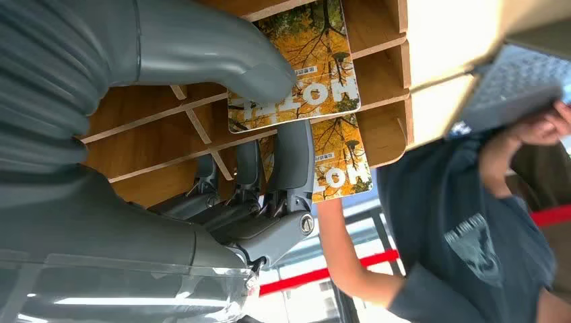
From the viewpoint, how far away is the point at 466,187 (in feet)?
2.178

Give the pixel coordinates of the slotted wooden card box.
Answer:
[378, 81]

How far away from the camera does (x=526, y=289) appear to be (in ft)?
1.888

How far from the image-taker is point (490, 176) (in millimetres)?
677

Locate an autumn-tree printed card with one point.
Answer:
(317,100)

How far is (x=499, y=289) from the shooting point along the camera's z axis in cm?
56.9

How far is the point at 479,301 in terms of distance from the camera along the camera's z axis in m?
0.570

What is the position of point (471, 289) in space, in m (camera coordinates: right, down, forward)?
(0.379, 0.253, 0.583)

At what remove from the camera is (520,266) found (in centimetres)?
59.3

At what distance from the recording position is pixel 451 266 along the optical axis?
2.020 ft

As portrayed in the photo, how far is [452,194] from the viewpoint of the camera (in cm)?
67.1

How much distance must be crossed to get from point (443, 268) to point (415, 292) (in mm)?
102

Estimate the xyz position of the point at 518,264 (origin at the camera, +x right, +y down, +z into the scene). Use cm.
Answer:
(48.4, 20.6, 59.4)
